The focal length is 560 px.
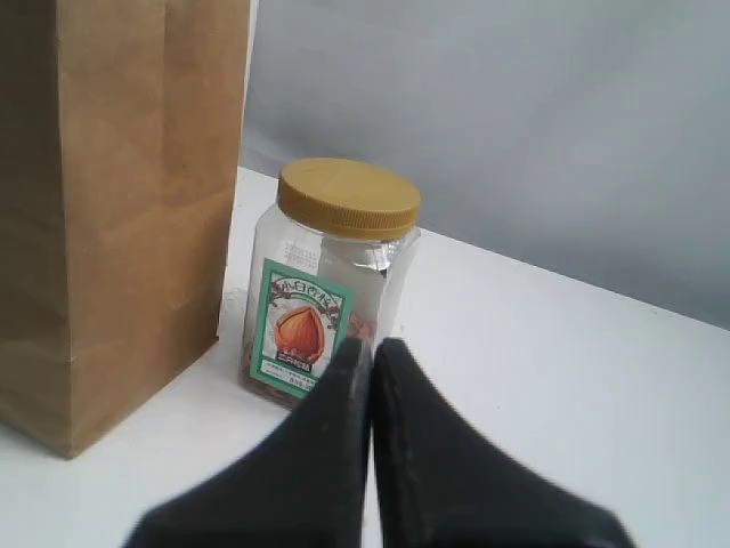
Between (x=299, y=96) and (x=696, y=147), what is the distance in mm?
542

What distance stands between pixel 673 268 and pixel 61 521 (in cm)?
73.3

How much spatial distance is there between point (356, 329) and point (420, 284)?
253mm

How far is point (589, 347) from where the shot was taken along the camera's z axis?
555 millimetres

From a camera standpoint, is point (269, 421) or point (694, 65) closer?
point (269, 421)

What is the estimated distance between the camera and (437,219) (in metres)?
0.847

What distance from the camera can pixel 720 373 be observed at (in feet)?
1.839

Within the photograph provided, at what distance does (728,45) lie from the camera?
2.089 feet

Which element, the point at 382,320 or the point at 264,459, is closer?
the point at 264,459

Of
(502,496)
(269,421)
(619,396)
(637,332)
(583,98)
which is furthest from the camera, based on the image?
(583,98)

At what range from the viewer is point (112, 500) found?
0.311 metres

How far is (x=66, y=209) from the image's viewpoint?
261 millimetres

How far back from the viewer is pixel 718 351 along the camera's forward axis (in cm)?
60.0

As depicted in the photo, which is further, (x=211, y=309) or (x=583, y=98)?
(x=583, y=98)

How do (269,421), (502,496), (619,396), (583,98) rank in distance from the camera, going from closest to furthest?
(502,496) < (269,421) < (619,396) < (583,98)

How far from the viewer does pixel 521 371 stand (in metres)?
0.496

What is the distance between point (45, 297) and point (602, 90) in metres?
0.658

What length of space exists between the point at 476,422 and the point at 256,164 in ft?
2.077

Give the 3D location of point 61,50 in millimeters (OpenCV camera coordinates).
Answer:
(-124, -82, 233)

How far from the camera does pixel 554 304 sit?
2.035ft

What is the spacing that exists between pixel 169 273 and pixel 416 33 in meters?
0.550

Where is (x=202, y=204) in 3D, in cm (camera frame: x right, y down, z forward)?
(-10.3, -3.0, 36.0)

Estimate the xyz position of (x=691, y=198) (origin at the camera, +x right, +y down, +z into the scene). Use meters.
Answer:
(0.409, -0.067, 0.709)
